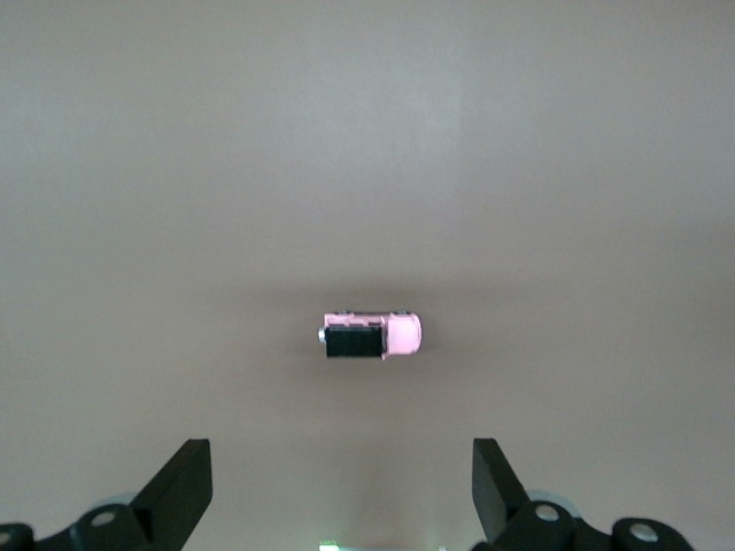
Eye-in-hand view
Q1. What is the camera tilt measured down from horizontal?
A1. approx. 78 degrees

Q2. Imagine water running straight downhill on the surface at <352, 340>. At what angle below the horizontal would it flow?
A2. approx. 1 degree

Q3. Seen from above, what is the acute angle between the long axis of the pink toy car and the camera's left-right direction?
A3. approx. 0 degrees

